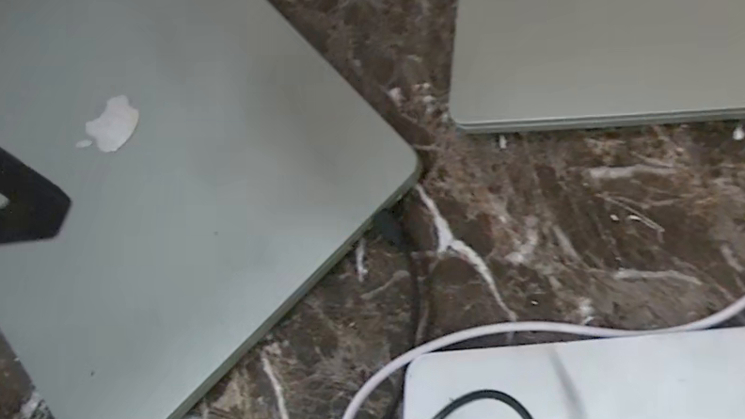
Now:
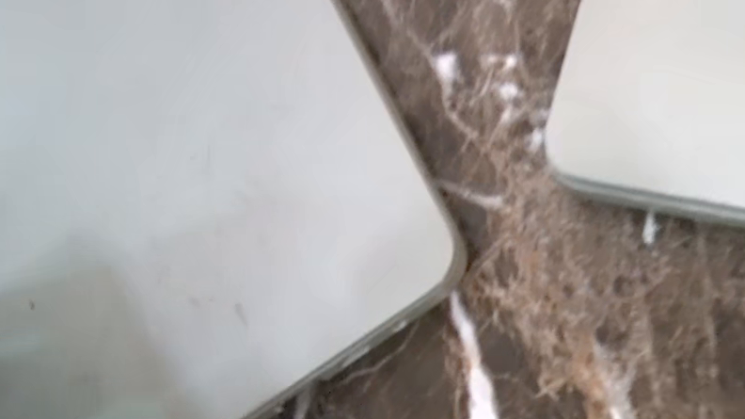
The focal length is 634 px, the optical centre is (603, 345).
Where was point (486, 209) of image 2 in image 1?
[429, 150]
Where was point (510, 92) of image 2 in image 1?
[428, 99]
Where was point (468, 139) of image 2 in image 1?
[413, 123]
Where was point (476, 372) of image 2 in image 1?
[438, 218]
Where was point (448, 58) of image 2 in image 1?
[395, 90]
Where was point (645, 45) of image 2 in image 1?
[485, 65]
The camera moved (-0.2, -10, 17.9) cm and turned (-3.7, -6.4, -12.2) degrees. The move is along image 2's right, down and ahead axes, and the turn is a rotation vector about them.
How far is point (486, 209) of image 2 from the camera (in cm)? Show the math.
In image 1: (429, 150)
Lens distortion: small, but non-square pixels can throw off triangulation
Depth by eye ≈ 15.3 cm
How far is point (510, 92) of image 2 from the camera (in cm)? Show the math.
In image 1: (428, 99)
Lens distortion: small, but non-square pixels can throw off triangulation
Depth by eye ≈ 15.9 cm
